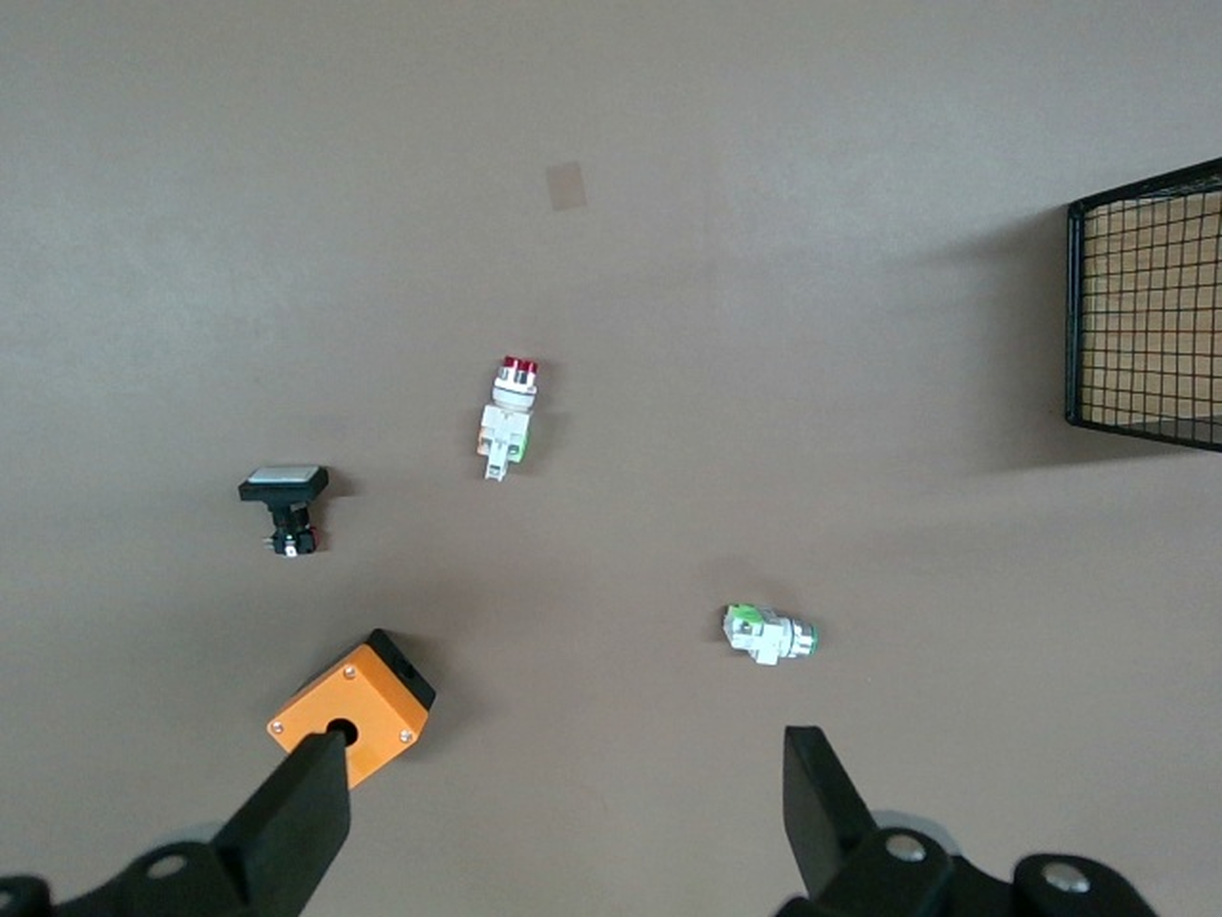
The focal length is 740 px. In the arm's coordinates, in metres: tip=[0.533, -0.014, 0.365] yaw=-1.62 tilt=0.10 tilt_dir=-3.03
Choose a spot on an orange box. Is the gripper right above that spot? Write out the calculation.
Orange box: pixel (371, 696)
Where the gripper would land: (594, 457)
Offset right in the image ≈ -0.153 m
Offset up in the image ≈ -0.147 m
Image right, in the arm's axes = (cos(yaw), sin(yaw)) = (cos(-1.62), sin(-1.62)) = (-0.049, -0.999)
Image up, in the arm's axes = (-sin(yaw), cos(yaw)) = (0.999, -0.049)
Move = offset right × image right + offset up × image up = -0.153 × (-0.049, -0.999) + (-0.147) × (0.999, -0.049) = (-0.139, 0.160) m
Goal = tip + move = (0.533, -0.014) + (-0.139, 0.160) = (0.394, 0.146) m
Distance to move = √((-0.139)² + 0.160²) = 0.212 m
Lined up (within 0.02 m)? 0.212 ≥ 0.02, so no
